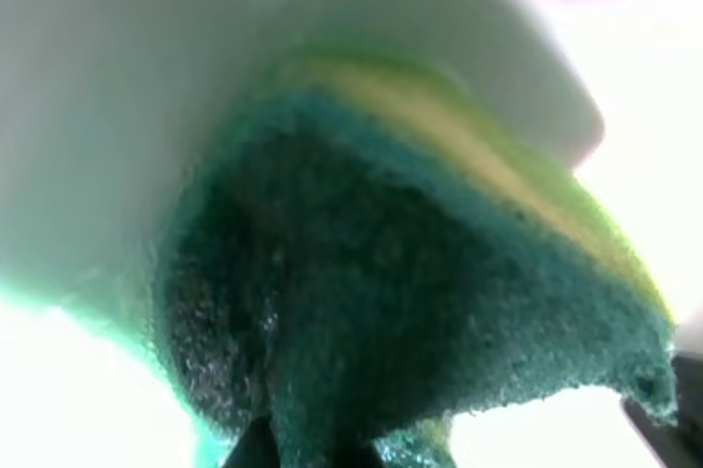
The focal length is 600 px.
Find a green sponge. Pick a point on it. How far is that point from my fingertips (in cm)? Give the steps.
Where the fingertips would meet: pixel (295, 451), depth ≈ 9.5 cm
Green sponge: pixel (405, 284), depth ≈ 9.1 cm
Ahead = object depth - fingertip depth = 9.1 - 9.5 = -0.4 cm
Right of the fingertips ≈ 1.7 cm
Down from the fingertips ≈ -2.7 cm
Total distance = √(ahead² + right² + down²) = √((-0.4)² + 1.7² + (-2.7)²) = 3.2 cm
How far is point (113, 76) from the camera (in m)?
0.078
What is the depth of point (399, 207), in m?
0.088
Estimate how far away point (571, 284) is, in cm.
9.6
